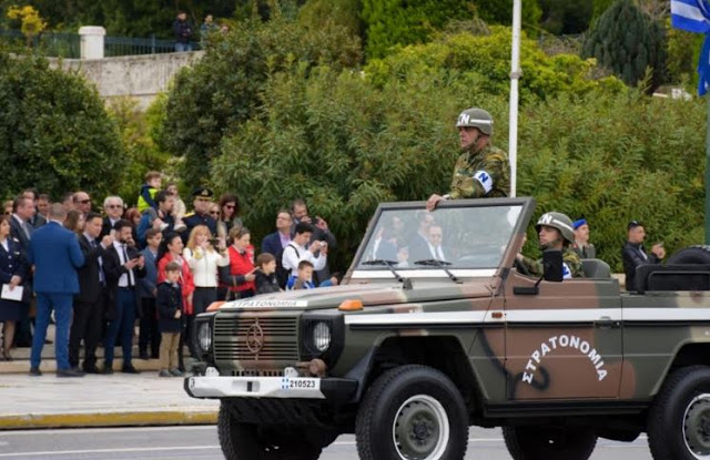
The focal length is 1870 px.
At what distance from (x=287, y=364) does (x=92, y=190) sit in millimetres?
20583

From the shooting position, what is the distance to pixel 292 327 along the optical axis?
12273 millimetres

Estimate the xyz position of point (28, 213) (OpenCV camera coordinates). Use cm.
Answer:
(-398, -20, 2277)

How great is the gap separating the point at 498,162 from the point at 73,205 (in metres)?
10.8

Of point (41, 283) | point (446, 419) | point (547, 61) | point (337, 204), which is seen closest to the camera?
point (446, 419)

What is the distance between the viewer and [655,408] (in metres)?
13.4

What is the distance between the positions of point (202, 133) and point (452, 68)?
19.7 feet

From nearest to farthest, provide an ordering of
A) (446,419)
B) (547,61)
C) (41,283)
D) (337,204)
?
(446,419) < (41,283) < (337,204) < (547,61)

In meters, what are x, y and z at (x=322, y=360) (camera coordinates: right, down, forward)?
(-0.21, 0.85, 12.08)

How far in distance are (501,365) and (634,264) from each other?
11542mm

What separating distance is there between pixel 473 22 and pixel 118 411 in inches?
1081

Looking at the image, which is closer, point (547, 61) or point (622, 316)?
point (622, 316)

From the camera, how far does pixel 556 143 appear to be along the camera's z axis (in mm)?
30219

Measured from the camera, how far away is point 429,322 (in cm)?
1237

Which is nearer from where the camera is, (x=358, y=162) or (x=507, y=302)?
(x=507, y=302)

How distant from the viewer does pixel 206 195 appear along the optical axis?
2430 cm

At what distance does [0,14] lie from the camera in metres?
64.1

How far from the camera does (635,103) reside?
3206 cm

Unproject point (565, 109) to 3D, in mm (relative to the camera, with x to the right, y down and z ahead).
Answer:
(3486, -2005, 31016)

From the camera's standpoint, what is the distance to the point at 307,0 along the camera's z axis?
2154 inches

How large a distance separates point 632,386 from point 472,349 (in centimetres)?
141

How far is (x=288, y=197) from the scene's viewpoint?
2719 cm

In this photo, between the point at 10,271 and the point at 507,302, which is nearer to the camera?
the point at 507,302
